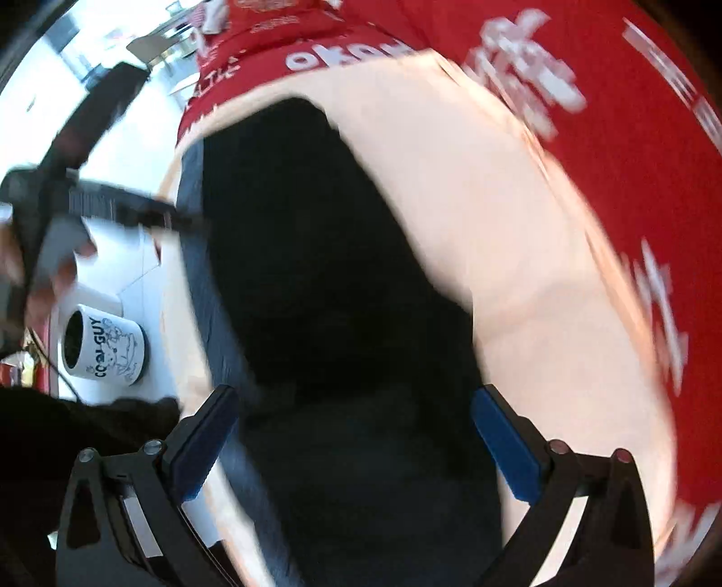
Prompt: Less than 10 centimetres between the lens and the point at (453, 213)? True or false?
Response: False

Prompt: Not the pixel distance, the real one: how far is the point at (360, 133) from the point at (259, 205)?
Response: Around 15.2 centimetres.

Prompt: Of the two, the point at (259, 205) and the point at (347, 115), which is closest to the camera?
Response: The point at (259, 205) is the nearer one.

Prompt: Report the depth difference of the point at (136, 285) with respect to the point at (466, 251).
Response: 59.8 centimetres farther.

Prompt: Based on this photo, what's the distance between the point at (453, 213) and the point at (466, 251)?
Response: Straight line: 4.2 centimetres.

